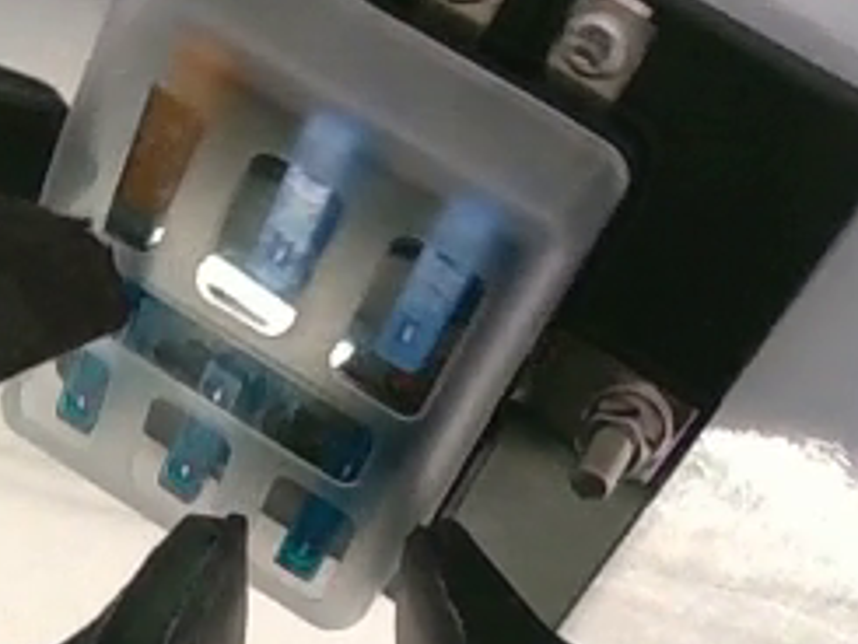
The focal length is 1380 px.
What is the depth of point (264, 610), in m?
0.198
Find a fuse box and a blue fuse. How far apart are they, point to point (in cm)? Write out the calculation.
Fuse box: pixel (348, 218), depth ≈ 13.3 cm
Blue fuse: pixel (450, 271), depth ≈ 13.2 cm
Difference across the image ≈ 1.1 cm
Depth difference = 13.3 - 13.2 = 0.1 cm
Distance = √(difference across the image² + depth difference²) = √(1.1² + 0.1²) = 1.1 cm
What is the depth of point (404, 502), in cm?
14.2
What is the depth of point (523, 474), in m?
0.157
